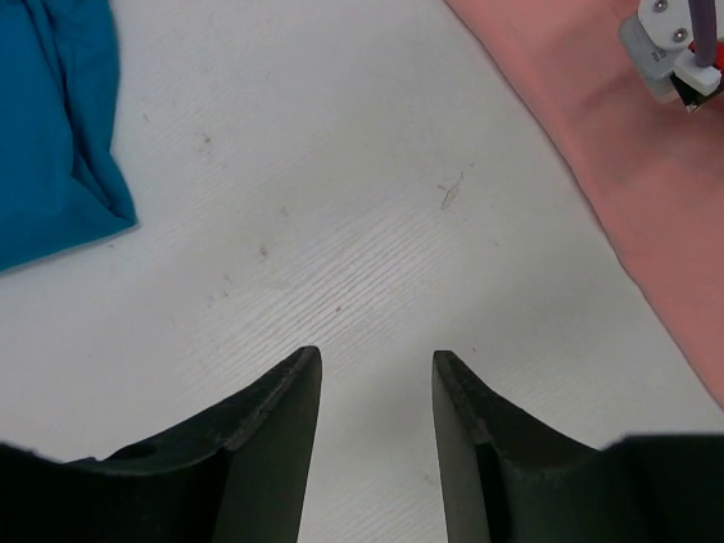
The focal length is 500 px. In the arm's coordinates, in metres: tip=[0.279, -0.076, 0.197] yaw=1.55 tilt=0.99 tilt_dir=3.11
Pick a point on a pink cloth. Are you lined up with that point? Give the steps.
Pink cloth: at (705, 220)
Where the gripper would land if lowered straight down: (382, 356)
Error right in the image ≈ 0.215 m
Error up in the image ≈ 0.091 m
Image right, in the arm's axes = (cos(yaw), sin(yaw)) = (cos(1.55), sin(1.55)) = (0.021, 1.000)
Image up, in the arm's axes = (-sin(yaw), cos(yaw)) = (-1.000, 0.021)
Move = error right * image right + error up * image up = 0.215 * (0.021, 1.000) + 0.091 * (-1.000, 0.021) = (-0.086, 0.217) m
Goal = tip + move = (0.279, -0.076) + (-0.086, 0.217) = (0.193, 0.141) m
Distance to move = sqrt((-0.086)^2 + 0.217^2) = 0.233 m
Lined up (within 0.02 m)? 0.233 >= 0.02, so no
